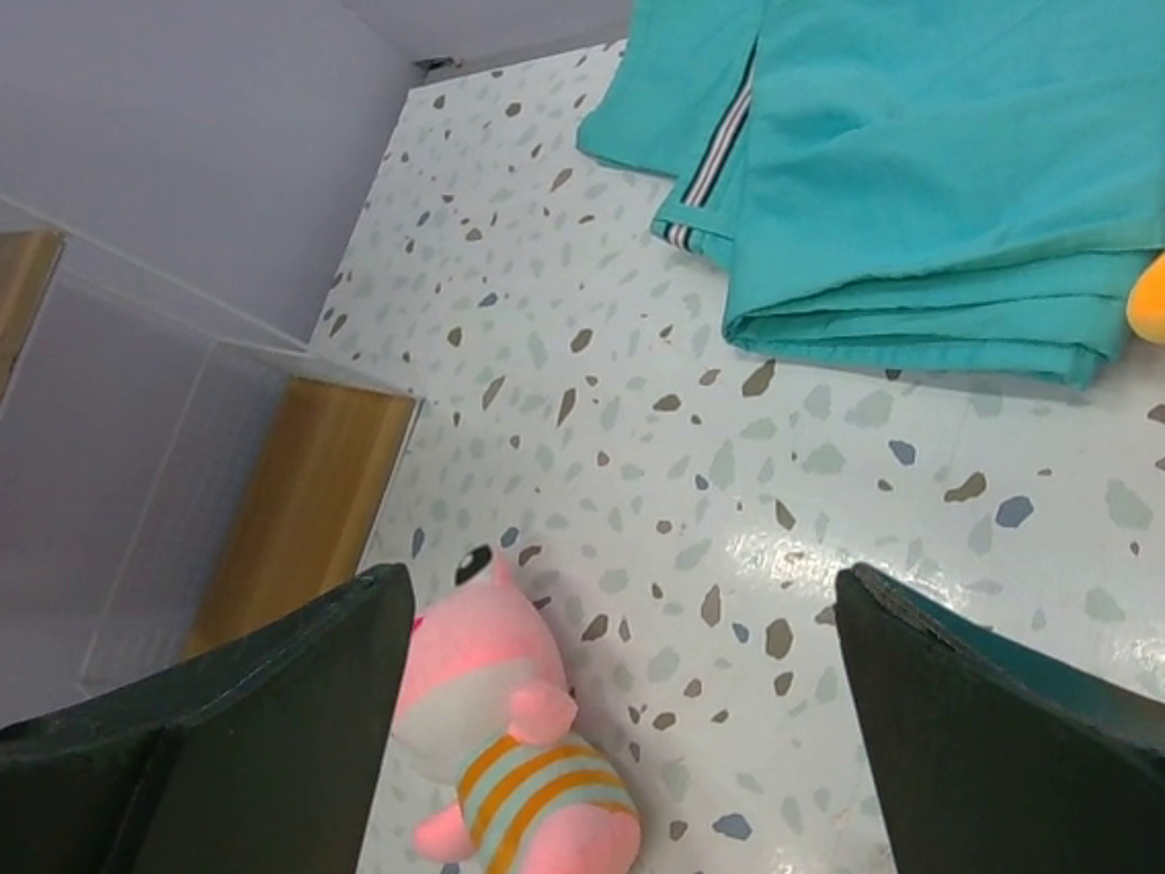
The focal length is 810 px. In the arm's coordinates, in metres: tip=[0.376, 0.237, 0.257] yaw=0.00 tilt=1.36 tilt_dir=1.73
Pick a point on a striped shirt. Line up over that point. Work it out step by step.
Striped shirt: pixel (513, 786)
Spot straight below the gripper: (972, 725)
Offset right in the image ≈ -0.189 m
Offset up in the image ≈ -0.020 m
Image right, in the arm's axes = (cos(yaw), sin(yaw)) = (cos(0.00), sin(0.00)) = (1.000, 0.000)
Image up, in the arm's axes = (-sin(yaw), cos(yaw)) = (0.000, 1.000)
Move = offset right · image right + offset up · image up = -0.189 · (1.000, 0.000) + (-0.020) · (0.000, 1.000) = (-0.189, -0.020) m
Target = tip + move = (0.376, 0.237) + (-0.189, -0.020) = (0.187, 0.217) m
Distance to move = √((-0.189)² + (-0.020)²) = 0.190 m
Lined up before the move (within 0.02 m)? 0.190 ≥ 0.02, so no
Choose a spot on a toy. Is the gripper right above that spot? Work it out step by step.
Toy: pixel (544, 813)
Spot straight below the gripper: (972, 725)
Offset right in the image ≈ -0.169 m
Offset up in the image ≈ -0.032 m
Image right, in the arm's axes = (cos(yaw), sin(yaw)) = (cos(0.00), sin(0.00)) = (1.000, 0.000)
Image up, in the arm's axes = (-sin(yaw), cos(yaw)) = (0.000, 1.000)
Move = offset right · image right + offset up · image up = -0.169 · (1.000, 0.000) + (-0.032) · (0.000, 1.000) = (-0.169, -0.032) m
Target = tip + move = (0.376, 0.237) + (-0.169, -0.032) = (0.207, 0.205) m
Distance to move = √((-0.169)² + (-0.032)²) = 0.172 m
Lined up (within 0.02 m)? 0.172 ≥ 0.02, so no
